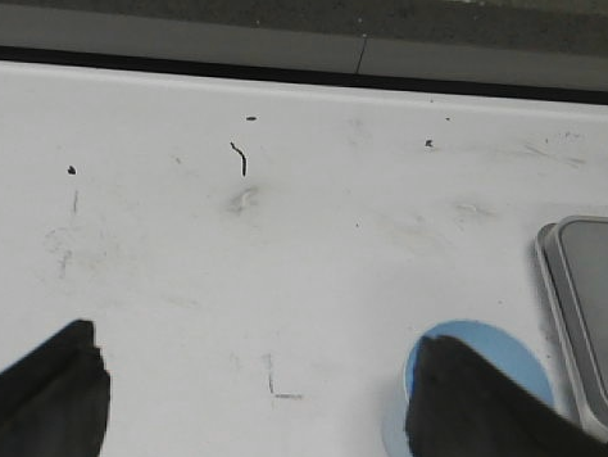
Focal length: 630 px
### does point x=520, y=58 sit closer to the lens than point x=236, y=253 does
No

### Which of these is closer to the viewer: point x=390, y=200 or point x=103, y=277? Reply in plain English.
Between point x=390, y=200 and point x=103, y=277, the one that comes first in depth is point x=103, y=277.

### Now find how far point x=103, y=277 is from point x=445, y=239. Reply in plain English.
Point x=103, y=277 lies at a distance from point x=445, y=239 of about 0.243m.

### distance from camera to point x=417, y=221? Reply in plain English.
Relative to the camera, point x=417, y=221 sits at a depth of 0.472m.

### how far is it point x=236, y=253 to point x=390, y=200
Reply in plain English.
Going straight from point x=236, y=253 to point x=390, y=200 covers 0.127m.

